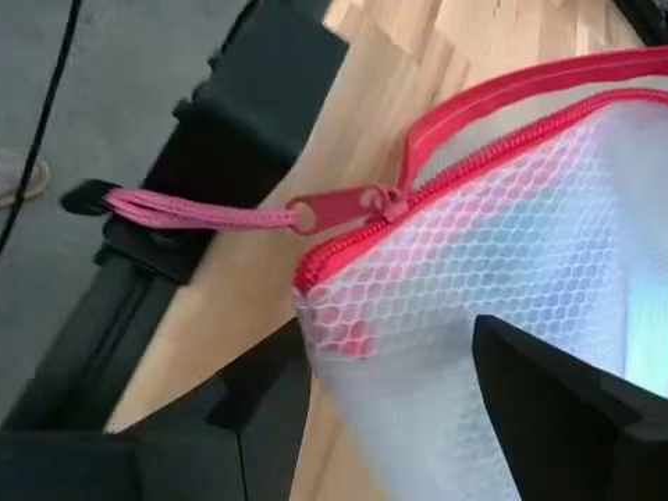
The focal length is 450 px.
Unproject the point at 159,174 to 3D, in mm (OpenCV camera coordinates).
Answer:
(-45, -19, 117)

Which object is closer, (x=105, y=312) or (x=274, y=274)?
(x=105, y=312)

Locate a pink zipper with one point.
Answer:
[375, 208]

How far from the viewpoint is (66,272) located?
0.87 metres

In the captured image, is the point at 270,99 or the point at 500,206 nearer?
the point at 270,99

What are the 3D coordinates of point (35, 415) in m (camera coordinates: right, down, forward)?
(-0.070, 0.039, 0.106)

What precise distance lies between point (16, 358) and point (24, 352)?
0.01 meters

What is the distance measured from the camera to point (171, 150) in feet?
0.35

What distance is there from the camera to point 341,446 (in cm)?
14.6

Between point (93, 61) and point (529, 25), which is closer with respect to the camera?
point (529, 25)

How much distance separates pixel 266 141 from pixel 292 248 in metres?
0.06

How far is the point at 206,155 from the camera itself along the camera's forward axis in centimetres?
10.5

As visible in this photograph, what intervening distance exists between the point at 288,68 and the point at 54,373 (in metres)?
0.09

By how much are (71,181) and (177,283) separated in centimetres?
93.4

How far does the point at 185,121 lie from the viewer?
0.320 ft

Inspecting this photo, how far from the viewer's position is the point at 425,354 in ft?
0.38

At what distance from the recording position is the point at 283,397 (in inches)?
3.00

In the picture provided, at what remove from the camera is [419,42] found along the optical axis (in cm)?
23.4
